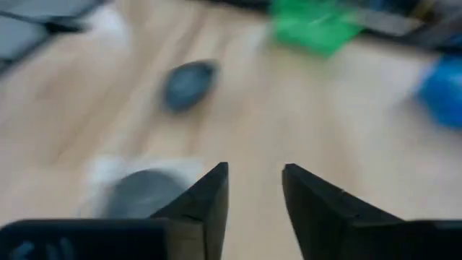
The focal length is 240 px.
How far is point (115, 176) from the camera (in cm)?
20.6
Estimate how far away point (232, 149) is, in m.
0.252
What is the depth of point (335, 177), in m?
0.255
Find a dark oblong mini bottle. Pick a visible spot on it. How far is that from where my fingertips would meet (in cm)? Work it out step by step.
Where the fingertips would meet: pixel (254, 171), depth: about 10.9 cm
Dark oblong mini bottle: pixel (189, 82), depth: about 24.9 cm
Ahead = object depth - fingertip depth = 24.9 - 10.9 = 14.0 cm
Right of the fingertips: about -5.6 cm
Down from the fingertips: about -7.1 cm
Total distance = sqrt(ahead^2 + right^2 + down^2) = sqrt(14.0^2 + (-5.6)^2 + (-7.1)^2) = 16.7 cm
